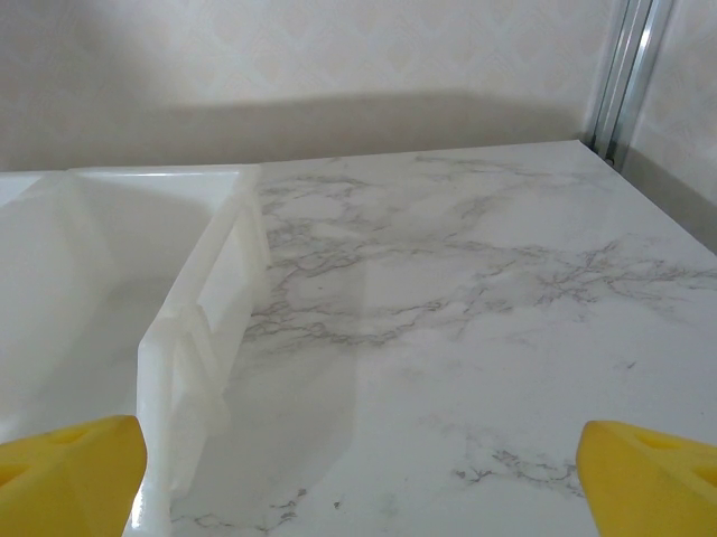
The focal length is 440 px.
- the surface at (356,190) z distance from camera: 39.3 cm
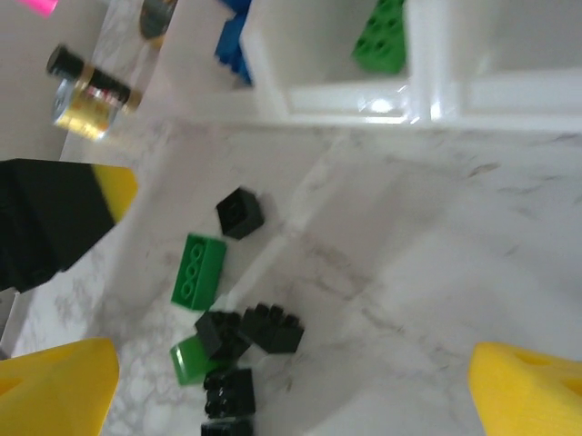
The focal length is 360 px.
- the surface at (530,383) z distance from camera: 7.1 cm
